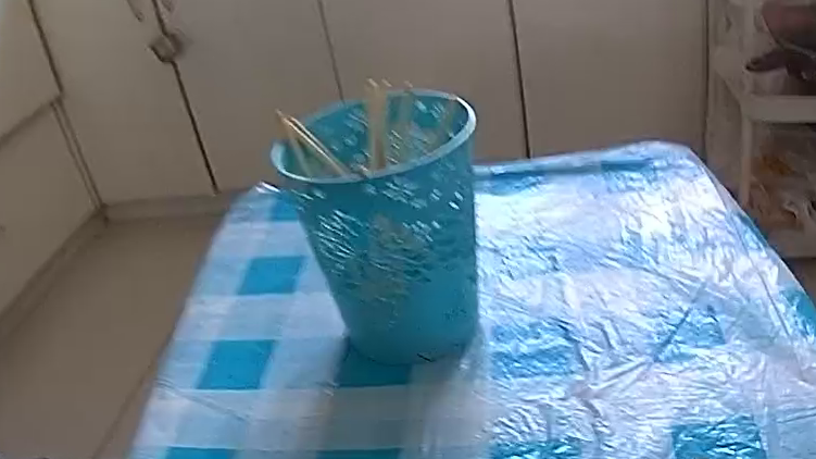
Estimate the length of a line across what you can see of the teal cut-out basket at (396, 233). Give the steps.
Real span ≈ 10.7 cm
Edges: (305, 228), (475, 226)
Apparent span = √((475 - 305)² + (228 - 226)²) = 170 px
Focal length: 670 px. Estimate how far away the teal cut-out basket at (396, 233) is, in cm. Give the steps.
Depth = focal length × real span / apparent span = 670 × 10.7 / 170 = 42.2 cm
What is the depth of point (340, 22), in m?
1.228
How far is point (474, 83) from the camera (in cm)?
125.0
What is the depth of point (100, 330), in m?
1.319
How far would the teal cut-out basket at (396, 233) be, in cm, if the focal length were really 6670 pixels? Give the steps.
Depth = focal length × real span / apparent span = 6670 × 10.7 / 170 = 419.8 cm
